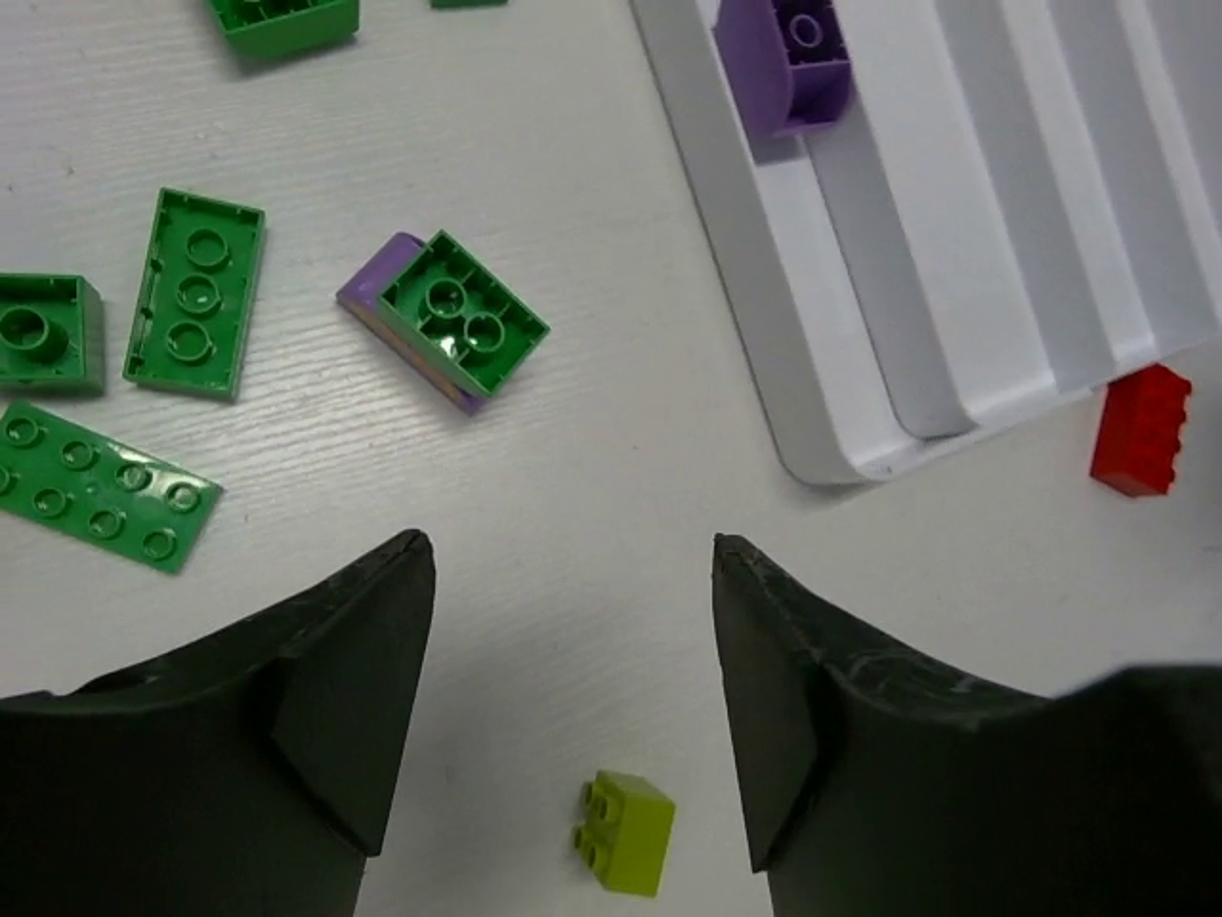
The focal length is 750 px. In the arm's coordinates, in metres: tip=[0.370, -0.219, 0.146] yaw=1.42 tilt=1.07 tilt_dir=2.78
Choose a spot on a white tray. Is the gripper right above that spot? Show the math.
White tray: at (955, 251)
Where the gripper would land: (456, 559)
Gap right in the image ≈ 0.232 m
Gap up in the image ≈ 0.150 m
Image right, in the arm's axes = (cos(yaw), sin(yaw)) = (cos(1.42), sin(1.42)) = (0.150, 0.989)
Image up, in the arm's axes = (-sin(yaw), cos(yaw)) = (-0.989, 0.150)
Move = gap right × image right + gap up × image up = 0.232 × (0.150, 0.989) + 0.150 × (-0.989, 0.150) = (-0.114, 0.252) m
New position = tip + move = (0.370, -0.219) + (-0.114, 0.252) = (0.256, 0.033) m
Length of the move = √((-0.114)² + 0.252²) = 0.277 m
Lined up (within 0.02 m)? 0.277 ≥ 0.02, so no
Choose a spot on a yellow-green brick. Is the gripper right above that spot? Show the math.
Yellow-green brick: at (625, 831)
Where the gripper would land: (456, 559)
Gap right in the image ≈ 0.055 m
Gap up in the image ≈ -0.092 m
Image right, in the arm's axes = (cos(yaw), sin(yaw)) = (cos(1.42), sin(1.42)) = (0.150, 0.989)
Image up, in the arm's axes = (-sin(yaw), cos(yaw)) = (-0.989, 0.150)
Move = gap right × image right + gap up × image up = 0.055 × (0.150, 0.989) + (-0.092) × (-0.989, 0.150) = (0.099, 0.041) m
New position = tip + move = (0.370, -0.219) + (0.099, 0.041) = (0.469, -0.178) m
Length of the move = √(0.099² + 0.041²) = 0.107 m
Lined up (within 0.02 m)? 0.107 ≥ 0.02, so no
